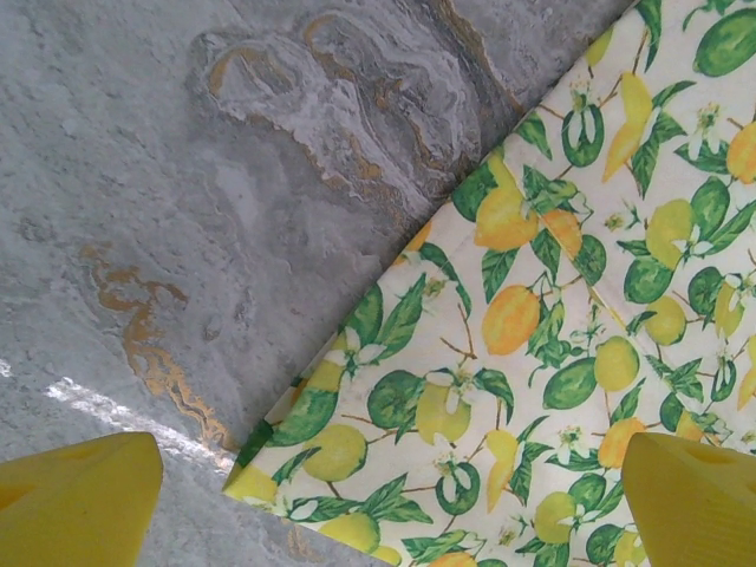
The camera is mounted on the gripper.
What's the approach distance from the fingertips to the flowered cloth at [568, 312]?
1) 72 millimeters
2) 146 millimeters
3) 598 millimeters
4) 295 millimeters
1) 72 millimeters
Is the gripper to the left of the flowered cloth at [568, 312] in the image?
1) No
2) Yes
2) Yes
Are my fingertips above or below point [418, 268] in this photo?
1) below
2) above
1) below
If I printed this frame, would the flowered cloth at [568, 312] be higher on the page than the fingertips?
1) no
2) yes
2) yes
